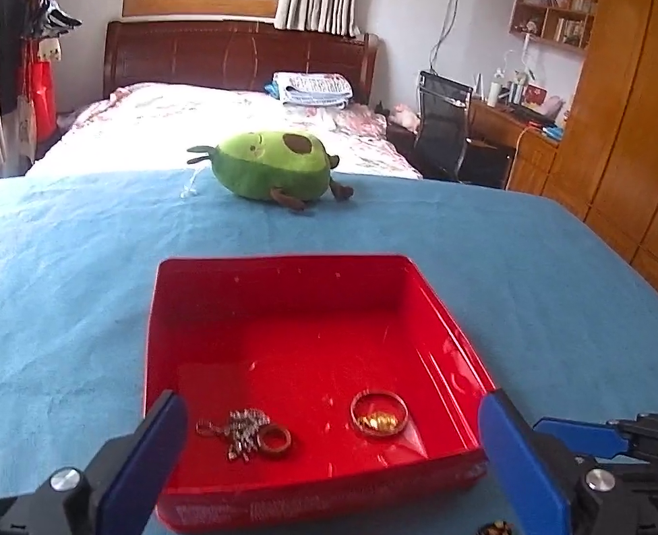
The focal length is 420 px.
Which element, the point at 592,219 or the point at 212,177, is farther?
the point at 592,219

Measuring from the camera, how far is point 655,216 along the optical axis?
1433mm

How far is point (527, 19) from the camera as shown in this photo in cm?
262.2

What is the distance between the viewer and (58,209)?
54.2 cm

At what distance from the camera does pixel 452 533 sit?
0.824ft

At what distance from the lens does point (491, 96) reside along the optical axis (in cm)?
265.5

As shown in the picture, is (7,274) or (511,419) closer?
(511,419)

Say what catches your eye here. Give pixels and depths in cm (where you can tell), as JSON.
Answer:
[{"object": "brown ring", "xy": [276, 438]}, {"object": "green avocado toy", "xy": [275, 171], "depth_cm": 59.2}, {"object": "small silver chain", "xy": [241, 432]}, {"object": "gold bangle", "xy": [379, 413]}, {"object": "red tray", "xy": [319, 359], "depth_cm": 38.3}]

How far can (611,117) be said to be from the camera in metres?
1.62

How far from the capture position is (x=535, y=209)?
32.63 inches

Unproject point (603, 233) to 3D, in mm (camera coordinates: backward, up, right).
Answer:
(-1755, 192, 1376)

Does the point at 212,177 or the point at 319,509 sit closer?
the point at 319,509

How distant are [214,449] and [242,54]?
8.894ft

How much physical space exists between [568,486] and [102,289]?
45.6cm

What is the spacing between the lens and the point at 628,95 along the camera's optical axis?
58.60 inches

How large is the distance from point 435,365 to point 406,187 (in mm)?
466

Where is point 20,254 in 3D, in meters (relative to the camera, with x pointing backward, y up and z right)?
(-0.438, 0.024, -0.408)

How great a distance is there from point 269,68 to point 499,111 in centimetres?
158.3
